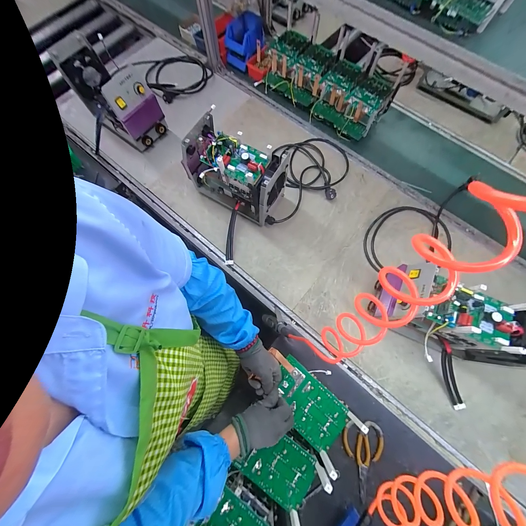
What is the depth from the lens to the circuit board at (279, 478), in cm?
50.7
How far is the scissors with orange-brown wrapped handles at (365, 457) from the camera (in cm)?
61.4
